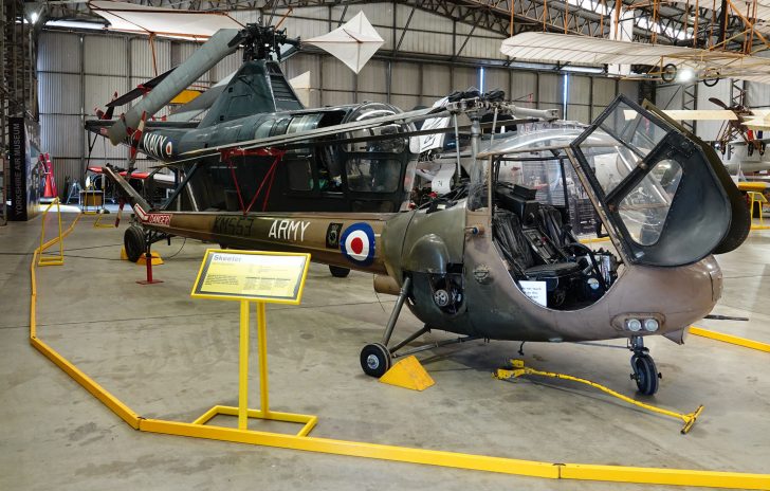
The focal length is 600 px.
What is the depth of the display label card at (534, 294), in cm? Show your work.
Edges: (519, 286), (546, 286)
True span ≈ 18.3 cm
Apparent span = 546 − 519 = 27 px
Distance = focal length × true span / apparent span = 600 × 18.3 / 27 = 406.7 cm
